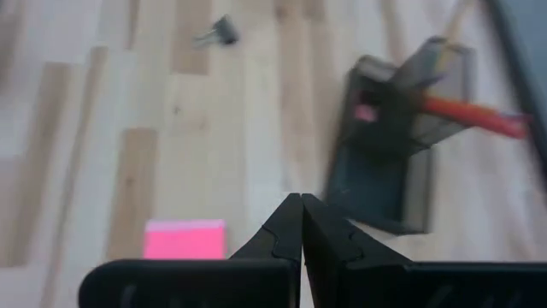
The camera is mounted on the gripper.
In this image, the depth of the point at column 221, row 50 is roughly 0.36 metres.
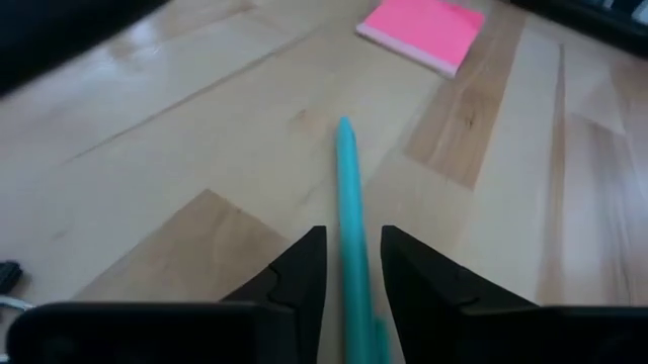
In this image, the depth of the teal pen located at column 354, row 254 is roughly 0.11 metres.
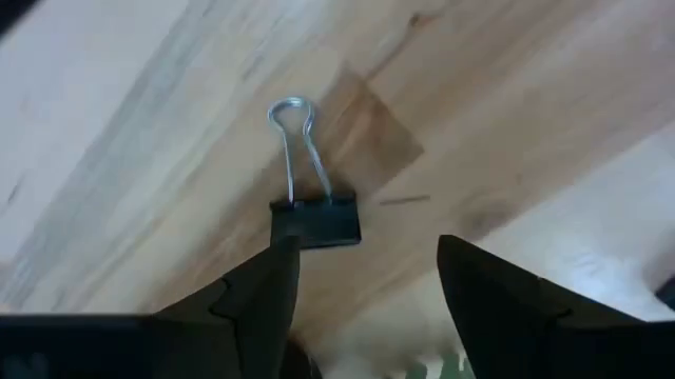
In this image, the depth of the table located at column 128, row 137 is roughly 0.13 metres.
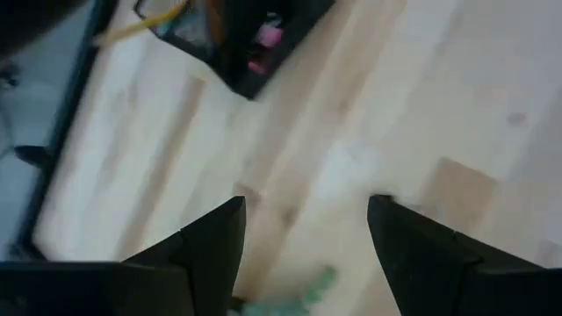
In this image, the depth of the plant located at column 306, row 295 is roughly 0.28 metres.
